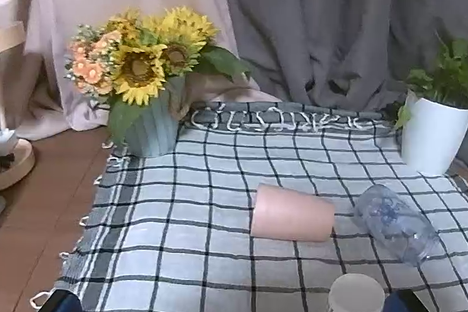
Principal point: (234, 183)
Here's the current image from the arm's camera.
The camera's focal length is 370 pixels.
How many centimetres is the pink cup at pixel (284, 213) from the camera along each axis? The axes are x right, y down, z forward; give signed x, y, z.
Answer:
6.7, 3.1, 46.5
